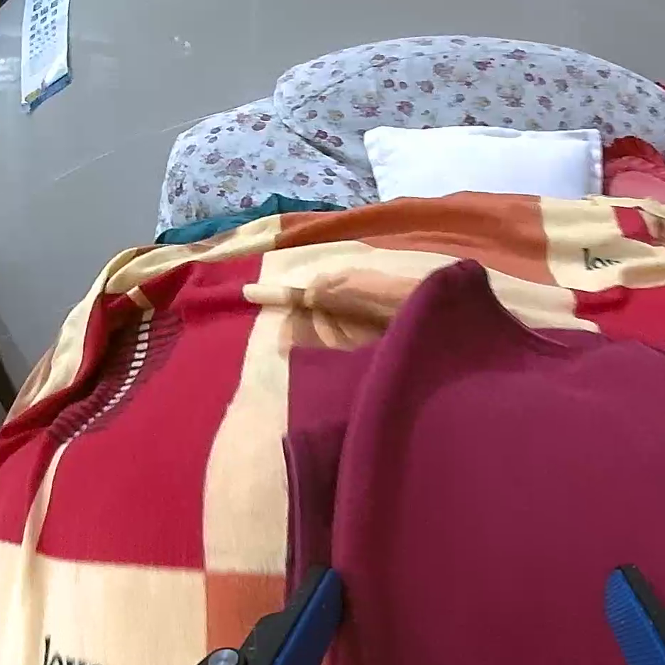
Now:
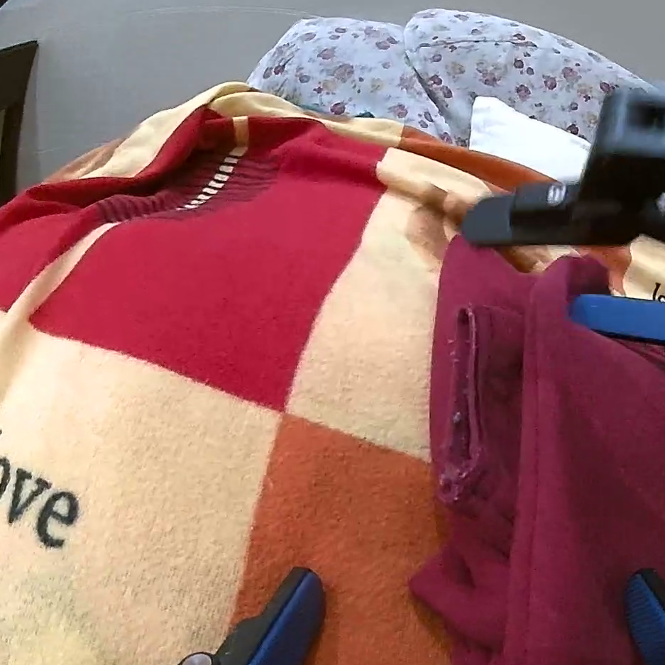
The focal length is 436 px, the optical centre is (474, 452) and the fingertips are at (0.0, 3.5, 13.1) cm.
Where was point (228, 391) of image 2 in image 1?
[167, 565]
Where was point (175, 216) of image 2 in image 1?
[112, 408]
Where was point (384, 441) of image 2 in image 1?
[276, 570]
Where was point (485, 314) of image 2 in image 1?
[301, 440]
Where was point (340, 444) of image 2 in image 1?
[247, 583]
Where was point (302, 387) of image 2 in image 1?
[212, 543]
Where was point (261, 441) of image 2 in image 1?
[197, 598]
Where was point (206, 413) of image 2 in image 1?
[159, 588]
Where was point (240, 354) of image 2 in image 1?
[169, 530]
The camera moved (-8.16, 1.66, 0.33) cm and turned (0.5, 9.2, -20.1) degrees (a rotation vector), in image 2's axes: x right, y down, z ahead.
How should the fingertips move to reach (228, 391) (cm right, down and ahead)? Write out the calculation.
In image 1: (167, 565)
Lens distortion: too large to triangulate
Depth by eye ~ 11.7 cm
Right of the camera ~ -7.5 cm
Down from the camera ~ -1.9 cm
From the fingertips = (right, down, depth) - fingertips = (-7.5, -1.9, 11.7) - (0.0, 3.5, 13.1) = (-7.5, -5.4, -1.4) cm
If I closed now, would that point be between the fingertips? no
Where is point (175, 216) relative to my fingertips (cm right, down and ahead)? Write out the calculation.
In image 1: (112, 408)
Lens distortion: too large to triangulate
Depth by eye ~ 14.2 cm
Right of the camera ~ -13.7 cm
Down from the camera ~ -10.8 cm
From the fingertips = (right, down, depth) - fingertips = (-13.7, -10.8, 14.2) - (0.0, 3.5, 13.1) = (-13.7, -14.3, 1.1) cm
If I closed now, would that point be between the fingertips? no
